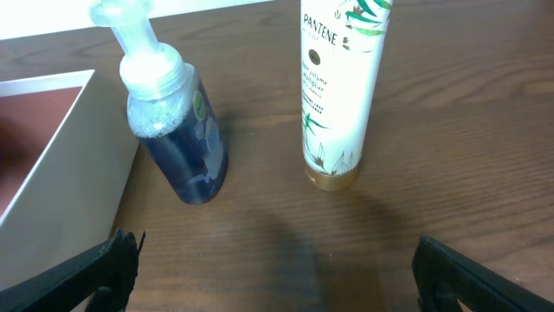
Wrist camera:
Does the robot need to move its hand up or down, as its camera sees things, to point at the foam pump bottle?
up

The white Pantene tube within 190 mm of the fingers' ends?
yes

Give me the depth of the foam pump bottle. Answer in millimeters.
189 mm

